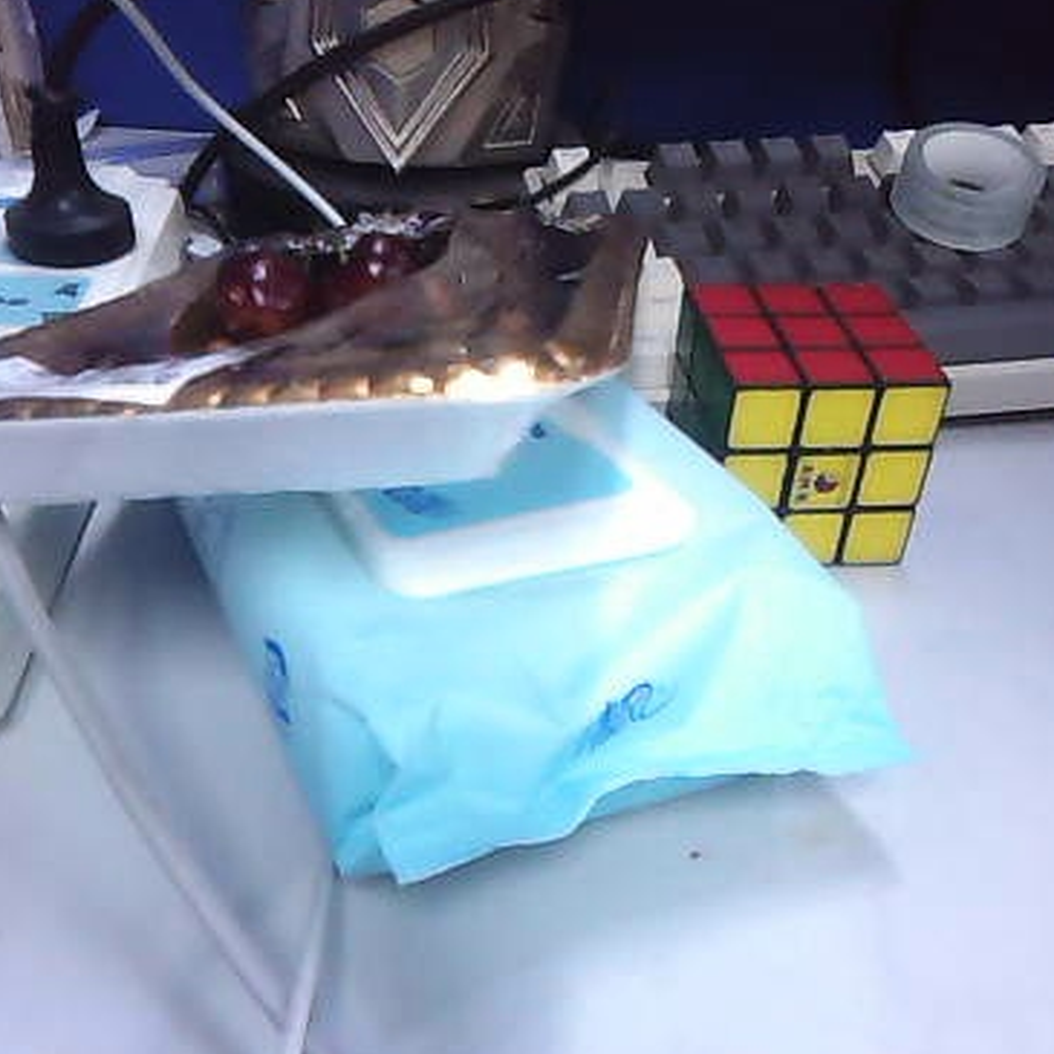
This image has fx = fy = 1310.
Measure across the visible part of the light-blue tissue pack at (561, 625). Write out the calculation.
Actual size: about 11.5 cm
Edge pixels: (273, 706), (810, 556)
Apparent size = sqrt((810 - 273)^2 + (706 - 556)^2) = 558 px
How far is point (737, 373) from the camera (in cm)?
31.9
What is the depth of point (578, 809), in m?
0.251
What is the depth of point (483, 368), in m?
0.212
